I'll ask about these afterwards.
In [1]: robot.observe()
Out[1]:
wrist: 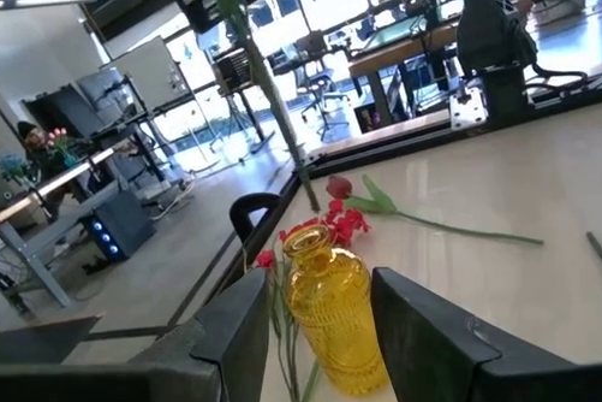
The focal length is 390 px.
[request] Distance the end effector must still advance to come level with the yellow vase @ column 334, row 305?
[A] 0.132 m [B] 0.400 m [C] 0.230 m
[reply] A
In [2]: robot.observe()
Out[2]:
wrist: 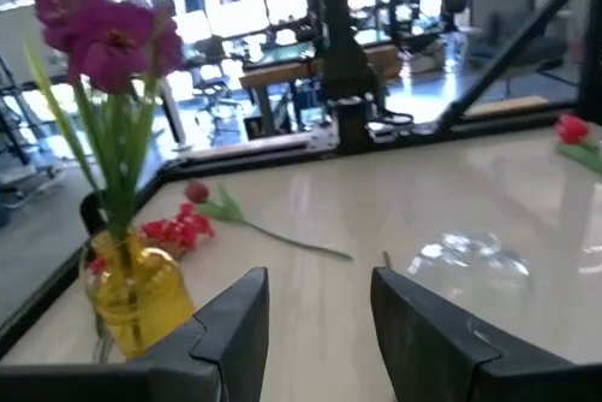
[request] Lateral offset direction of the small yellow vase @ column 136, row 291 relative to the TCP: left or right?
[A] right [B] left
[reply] B
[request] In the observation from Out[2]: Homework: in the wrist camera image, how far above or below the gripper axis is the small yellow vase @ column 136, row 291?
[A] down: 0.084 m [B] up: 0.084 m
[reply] A
